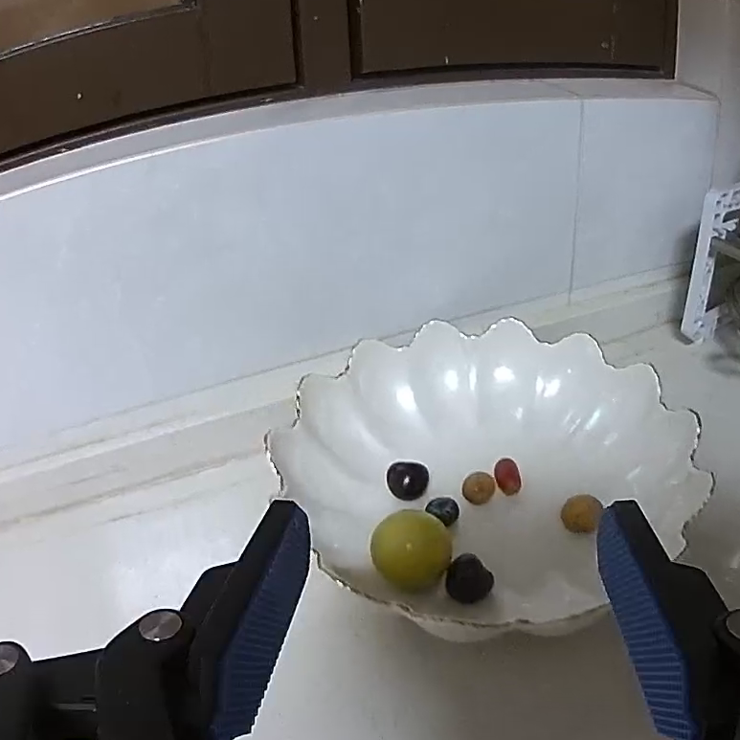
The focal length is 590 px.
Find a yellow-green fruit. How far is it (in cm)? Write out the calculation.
Position in the image: (409, 546)
Opposite edges: (382, 520), (440, 578)
Apparent size = sqrt((440 - 382)^2 + (578 - 520)^2) = 82 px
Actual size: about 4.8 cm
Depth = focal length * actual size / apparent size = 590 * 4.8 / 82 = 34.5 cm
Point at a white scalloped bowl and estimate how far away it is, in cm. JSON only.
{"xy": [451, 403], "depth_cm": 47.3}
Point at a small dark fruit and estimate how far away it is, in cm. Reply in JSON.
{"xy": [467, 580], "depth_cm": 32.2}
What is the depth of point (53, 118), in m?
0.331
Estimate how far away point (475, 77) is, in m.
0.471
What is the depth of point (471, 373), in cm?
48.0
